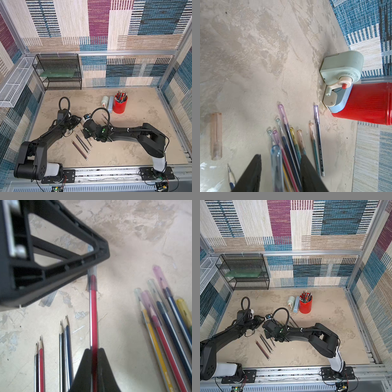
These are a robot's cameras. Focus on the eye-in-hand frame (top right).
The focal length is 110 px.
### Next: the peach cap near (216, 137) or the capped pencils near (285, 121), which is closer to the camera?
The peach cap.

### What's the 3D distance the peach cap near (216, 137) to the capped pencils near (285, 121)?
Approximately 105 mm.

### How long does the peach cap near (216, 137) measure from end to end?
Approximately 49 mm.

